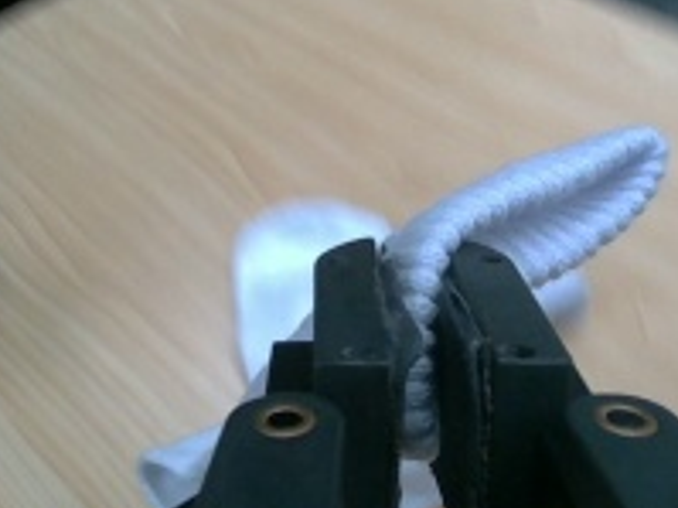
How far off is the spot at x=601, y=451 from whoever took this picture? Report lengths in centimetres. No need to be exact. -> 7cm
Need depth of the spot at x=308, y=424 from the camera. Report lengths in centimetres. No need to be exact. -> 7cm
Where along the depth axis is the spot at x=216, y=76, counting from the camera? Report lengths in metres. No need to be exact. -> 0.50m
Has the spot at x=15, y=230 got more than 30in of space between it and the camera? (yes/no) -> No
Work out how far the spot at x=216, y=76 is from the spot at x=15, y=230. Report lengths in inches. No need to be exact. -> 6in
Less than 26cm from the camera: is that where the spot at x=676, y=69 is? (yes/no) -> No
